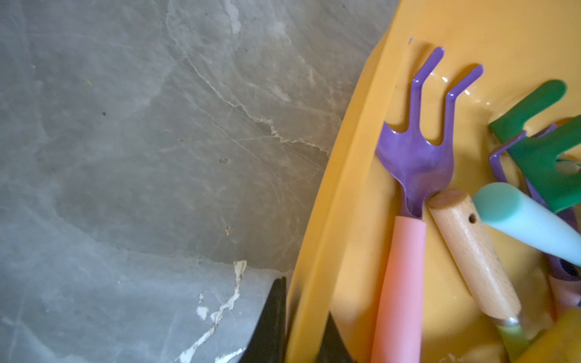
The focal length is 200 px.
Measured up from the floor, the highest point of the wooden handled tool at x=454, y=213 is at 31 mm.
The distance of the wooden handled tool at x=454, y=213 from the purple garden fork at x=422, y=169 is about 31 mm.
